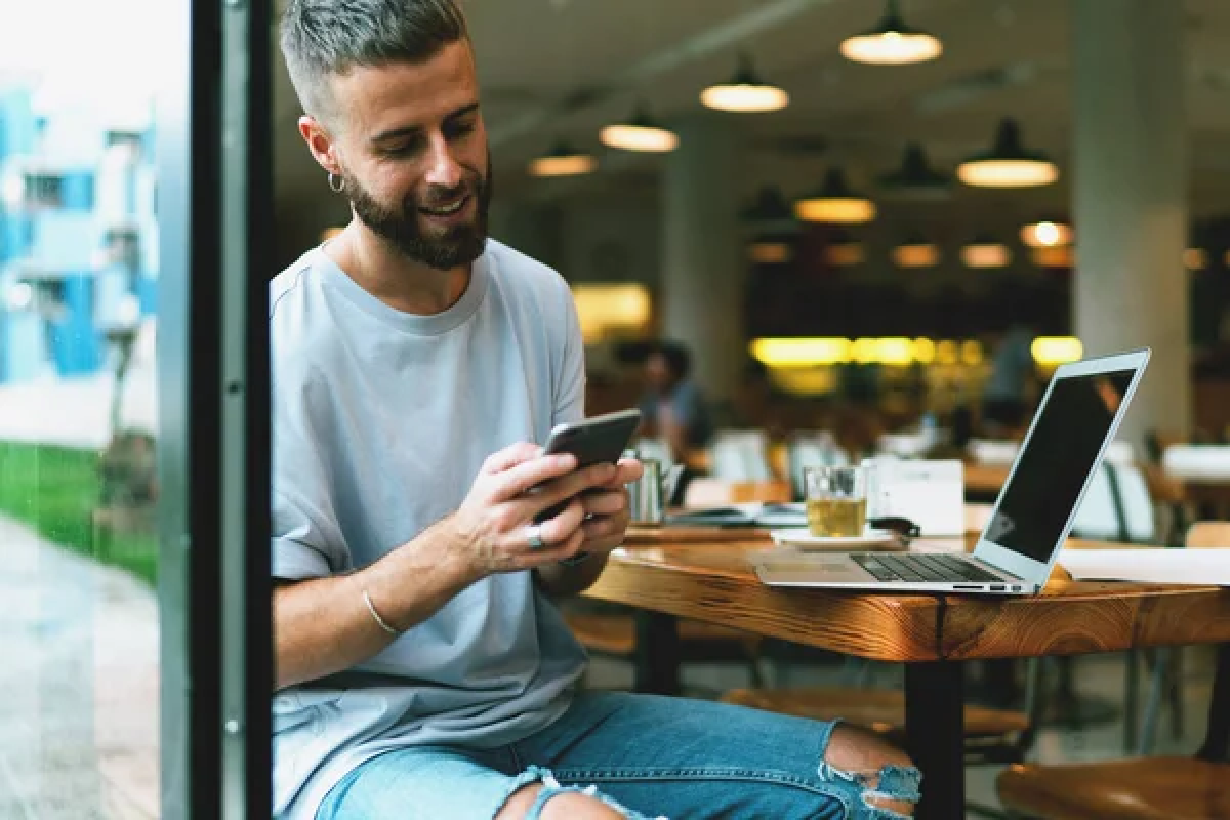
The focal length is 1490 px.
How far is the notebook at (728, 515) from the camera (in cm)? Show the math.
Edge pixels: (667, 520), (805, 514)
True span ~ 23.8 cm
Apparent span = sqrt((805 - 667)**2 + (520 - 514)**2) = 138 px
Depth = focal length * true span / apparent span = 1490 * 23.8 / 138 = 257.0 cm
